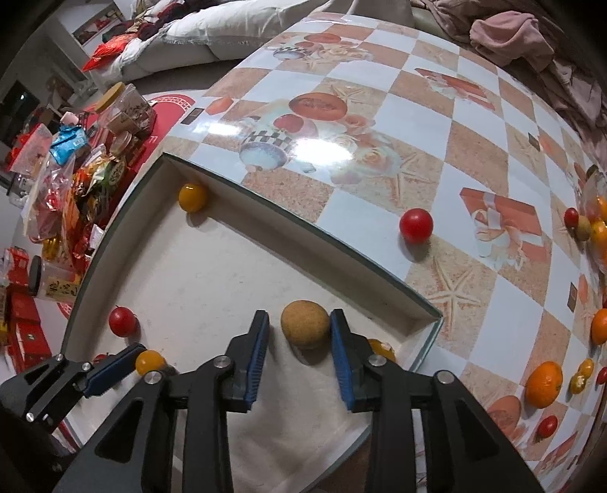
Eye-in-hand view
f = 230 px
**Question:** To put the brown fruit at column 304, row 321 at the red tomato at column 416, row 225, which way in the frame must it move? Answer with up or down.
**Answer:** up

**Question:** Would the gripper, opening to 10 mm, be too small for the brown fruit at column 304, row 321?
**Answer:** yes

**Question:** Getting the red tomato at column 416, row 225 to the shallow white tray at column 194, row 278 means moving it which way on screen, right or left?
**Answer:** left

